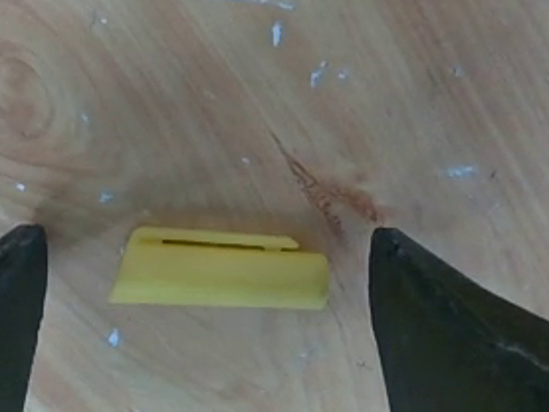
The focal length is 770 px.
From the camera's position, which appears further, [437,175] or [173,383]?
[173,383]

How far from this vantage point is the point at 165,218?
0.495 feet

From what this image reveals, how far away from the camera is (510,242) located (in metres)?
0.162

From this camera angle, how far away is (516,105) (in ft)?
0.477

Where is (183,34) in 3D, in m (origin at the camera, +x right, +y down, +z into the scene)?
(-0.016, -0.030, 0.132)

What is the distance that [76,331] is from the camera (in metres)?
0.163

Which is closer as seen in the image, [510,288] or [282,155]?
[282,155]

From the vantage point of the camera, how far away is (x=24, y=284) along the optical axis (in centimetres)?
13.2

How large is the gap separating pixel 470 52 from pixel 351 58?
0.021 metres

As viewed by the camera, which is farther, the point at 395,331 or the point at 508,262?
the point at 508,262

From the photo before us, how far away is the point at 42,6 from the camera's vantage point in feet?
0.415

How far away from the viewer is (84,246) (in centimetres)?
15.2

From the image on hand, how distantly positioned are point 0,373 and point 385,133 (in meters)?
0.079

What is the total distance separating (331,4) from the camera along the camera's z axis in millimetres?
132

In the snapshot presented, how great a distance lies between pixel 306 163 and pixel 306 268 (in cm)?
2.0

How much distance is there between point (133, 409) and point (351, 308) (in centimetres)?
5.5

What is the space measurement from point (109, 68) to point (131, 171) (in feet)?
0.069

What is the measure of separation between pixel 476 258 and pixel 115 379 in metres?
0.081

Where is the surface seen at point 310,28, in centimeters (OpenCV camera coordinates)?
(0.6, -3.1, 13.4)

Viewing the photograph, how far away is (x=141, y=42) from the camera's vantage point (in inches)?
5.19

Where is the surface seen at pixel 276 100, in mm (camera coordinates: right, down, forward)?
(0, -19, 140)
